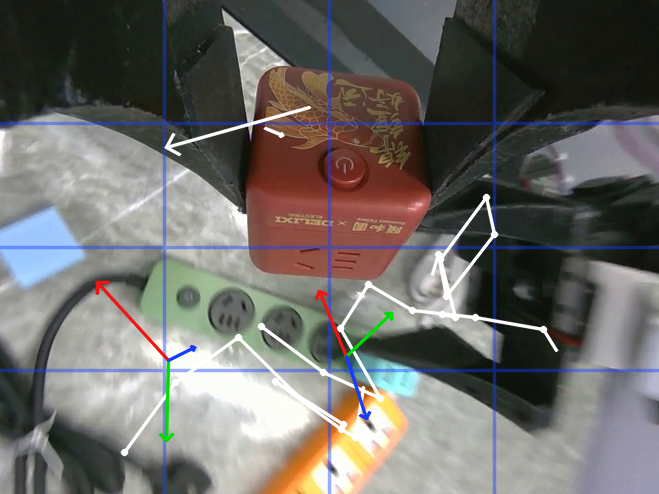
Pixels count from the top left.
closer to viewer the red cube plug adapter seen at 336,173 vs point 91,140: red cube plug adapter seen at 336,173
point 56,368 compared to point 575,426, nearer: point 56,368
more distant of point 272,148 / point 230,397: point 230,397
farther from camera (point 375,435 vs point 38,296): point 375,435
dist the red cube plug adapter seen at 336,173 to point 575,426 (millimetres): 607
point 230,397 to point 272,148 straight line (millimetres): 280
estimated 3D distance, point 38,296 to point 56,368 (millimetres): 54
